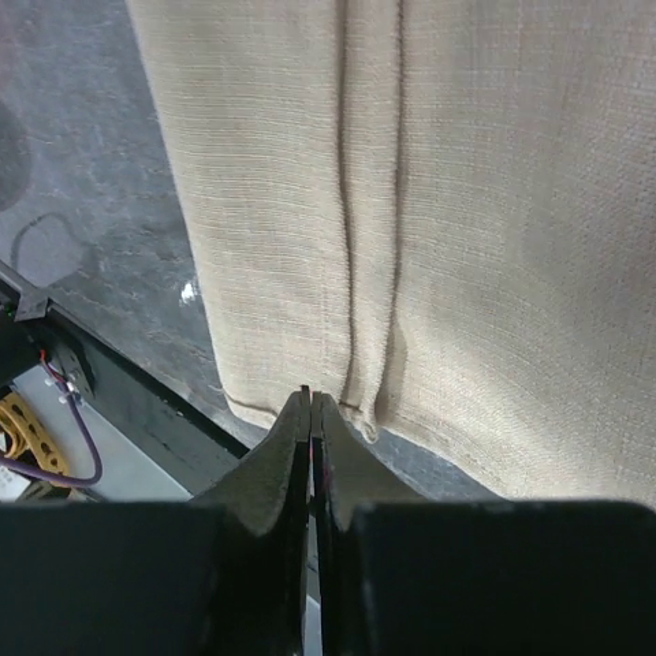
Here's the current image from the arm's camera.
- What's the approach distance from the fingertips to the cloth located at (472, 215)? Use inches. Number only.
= 1.3
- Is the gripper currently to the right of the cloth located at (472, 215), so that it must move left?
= No.
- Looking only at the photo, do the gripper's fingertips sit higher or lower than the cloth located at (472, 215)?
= Lower.
